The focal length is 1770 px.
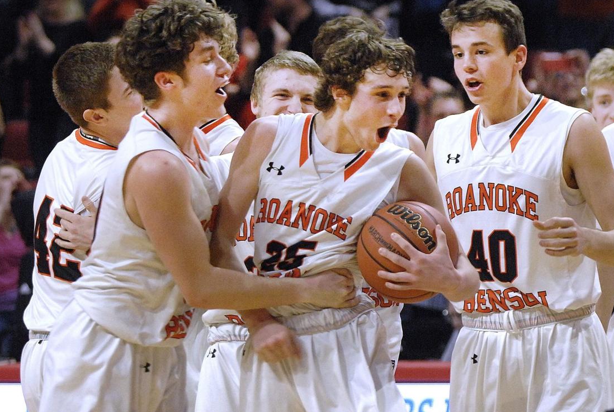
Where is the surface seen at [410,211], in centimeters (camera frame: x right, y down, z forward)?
(39, 2, 668)

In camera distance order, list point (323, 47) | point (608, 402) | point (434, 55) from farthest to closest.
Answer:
point (434, 55), point (323, 47), point (608, 402)

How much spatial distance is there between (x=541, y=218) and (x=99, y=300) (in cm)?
240

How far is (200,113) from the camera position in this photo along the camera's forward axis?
6.82 meters

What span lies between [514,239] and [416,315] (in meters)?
7.06

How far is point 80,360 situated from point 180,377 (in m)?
0.61

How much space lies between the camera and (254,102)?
10.3 m

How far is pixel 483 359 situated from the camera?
8189 millimetres

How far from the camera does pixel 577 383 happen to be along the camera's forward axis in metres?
7.78

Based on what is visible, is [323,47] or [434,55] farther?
[434,55]

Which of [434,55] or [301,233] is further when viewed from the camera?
[434,55]

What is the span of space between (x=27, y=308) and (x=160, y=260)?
2748 mm

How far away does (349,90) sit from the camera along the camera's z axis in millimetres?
6950

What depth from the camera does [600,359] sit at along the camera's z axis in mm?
7944

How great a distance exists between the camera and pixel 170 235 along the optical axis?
244 inches

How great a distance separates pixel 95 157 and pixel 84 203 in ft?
1.08

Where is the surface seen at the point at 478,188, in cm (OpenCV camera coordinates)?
(81, -8, 831)

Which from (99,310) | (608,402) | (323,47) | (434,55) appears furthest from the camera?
(434,55)

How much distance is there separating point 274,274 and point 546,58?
11270 millimetres

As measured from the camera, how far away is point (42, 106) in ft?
58.1

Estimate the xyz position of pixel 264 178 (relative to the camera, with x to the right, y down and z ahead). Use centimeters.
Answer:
(-17, -11, 709)

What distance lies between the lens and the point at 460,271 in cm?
674
